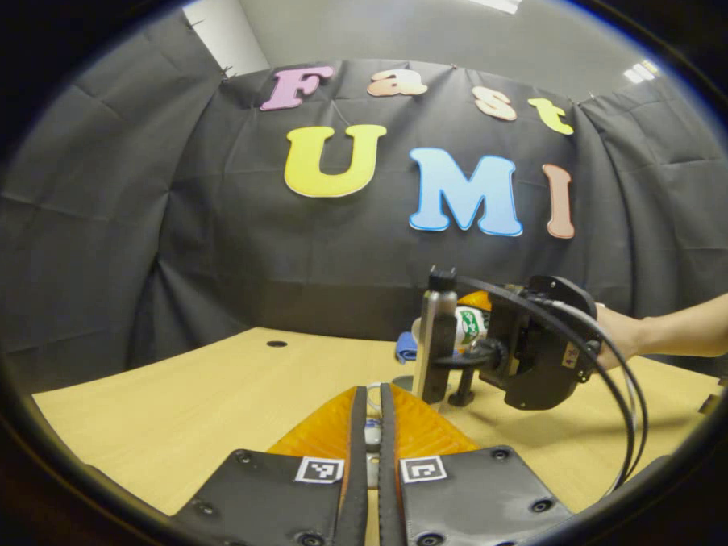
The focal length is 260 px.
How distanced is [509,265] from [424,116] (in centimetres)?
67.5

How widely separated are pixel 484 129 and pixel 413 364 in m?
0.936

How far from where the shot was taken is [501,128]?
2.428 feet

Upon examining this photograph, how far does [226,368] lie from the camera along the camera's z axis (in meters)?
0.450

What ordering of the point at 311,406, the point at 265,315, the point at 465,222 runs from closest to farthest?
the point at 311,406 → the point at 465,222 → the point at 265,315

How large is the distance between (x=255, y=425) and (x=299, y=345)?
0.404m

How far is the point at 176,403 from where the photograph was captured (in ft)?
0.886

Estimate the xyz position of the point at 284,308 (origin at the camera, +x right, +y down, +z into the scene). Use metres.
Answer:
(-0.256, 0.128, 0.789)

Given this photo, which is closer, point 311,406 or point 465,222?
point 311,406

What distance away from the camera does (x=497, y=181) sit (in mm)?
725

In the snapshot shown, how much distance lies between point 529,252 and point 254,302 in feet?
3.024

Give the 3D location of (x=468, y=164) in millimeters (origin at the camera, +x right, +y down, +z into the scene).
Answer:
(344, -409, 737)

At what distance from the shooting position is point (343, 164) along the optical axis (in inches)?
30.51

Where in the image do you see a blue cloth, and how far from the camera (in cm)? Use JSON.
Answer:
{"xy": [405, 347], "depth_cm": 62.8}

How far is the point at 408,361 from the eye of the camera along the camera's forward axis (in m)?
0.588

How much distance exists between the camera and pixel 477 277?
72.2 centimetres

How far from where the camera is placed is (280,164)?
30.61 inches

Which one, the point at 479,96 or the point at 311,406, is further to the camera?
the point at 479,96
